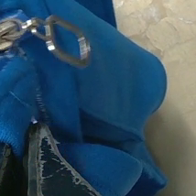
point (x=108, y=125)–the silvery slider at (x=6, y=34) distance:
8.4 cm
point (x=110, y=85)–point (x=74, y=15) distance:
4.7 cm
point (x=18, y=98)–point (x=85, y=43) distance:
5.0 cm
point (x=50, y=117)–point (x=90, y=135) distance:
4.8 cm
farther target (point (x=74, y=15), point (x=108, y=125)):
Point (x=108, y=125)
